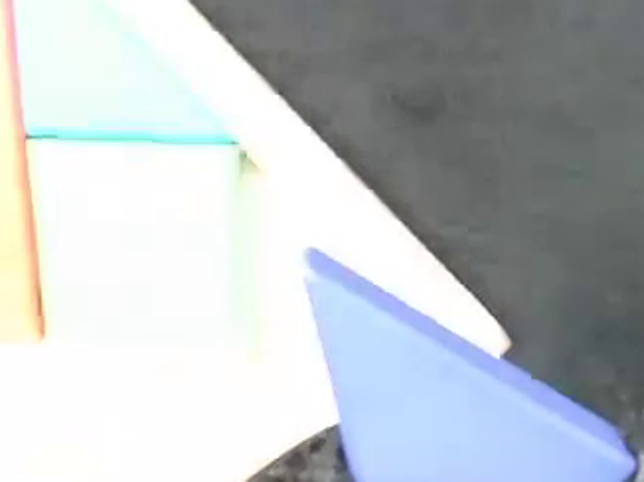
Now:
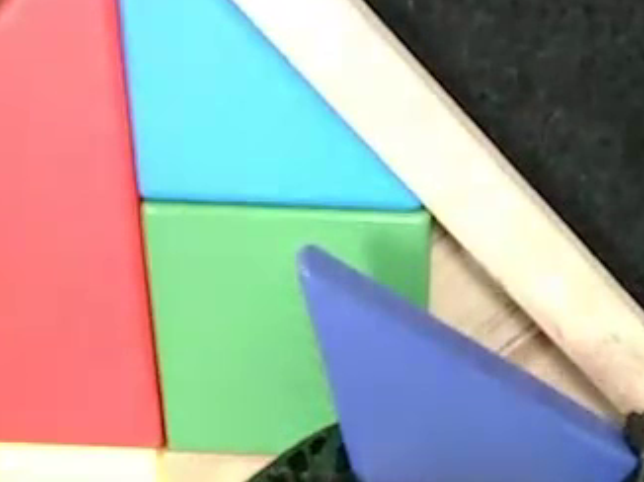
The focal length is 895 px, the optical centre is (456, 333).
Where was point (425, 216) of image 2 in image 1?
[237, 150]
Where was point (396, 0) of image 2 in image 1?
[209, 3]
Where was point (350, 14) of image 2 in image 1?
[174, 9]
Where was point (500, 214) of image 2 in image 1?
[293, 153]
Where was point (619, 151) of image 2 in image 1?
[379, 110]
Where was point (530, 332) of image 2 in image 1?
hidden
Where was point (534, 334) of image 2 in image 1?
hidden
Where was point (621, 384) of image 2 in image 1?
[394, 283]
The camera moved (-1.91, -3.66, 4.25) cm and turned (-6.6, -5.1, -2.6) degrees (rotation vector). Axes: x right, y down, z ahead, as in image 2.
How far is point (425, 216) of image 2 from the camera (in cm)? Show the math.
Match in image 1: (237, 150)
Lens distortion: small
Corrected for the turn = (237, 150) rotated by (6.6, 5.1, 2.6) degrees = (325, 36)
Parallax in y = 36 − 216 = -180 px
Pixels from centre = 36 − 333 = -297 px
Depth = (focal length × move down − pixels from centre × move ahead) / parallax = (895 × (-3.66) − (-297) × 4.25) / (-180) = (-3275.7 − (-1262.25)) / (-180) = -2013.45 / (-180) = 11.2 cm
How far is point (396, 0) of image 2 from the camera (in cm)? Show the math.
Match in image 1: (209, 3)
Lens distortion: small
Corrected for the turn = (209, 3) rotated by (6.6, 5.1, 2.6) degrees = (301, -121)
Parallax in y = -121 − 0 = -121 px
Pixels from centre = -121 − 333 = -454 px
Depth = (focal length × move down − pixels from centre × move ahead) / parallax = (895 × (-3.66) − (-454) × 4.25) / (-121) = (-3275.7 − (-1929.5)) / (-121) = -1346.2 / (-121) = 11.1 cm
